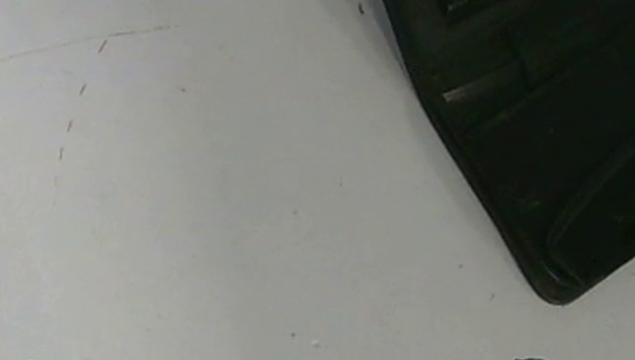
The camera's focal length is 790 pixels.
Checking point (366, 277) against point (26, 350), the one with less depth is point (26, 350).
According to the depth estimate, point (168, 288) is 30.0 cm from the camera.
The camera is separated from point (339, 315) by 31.9 cm.
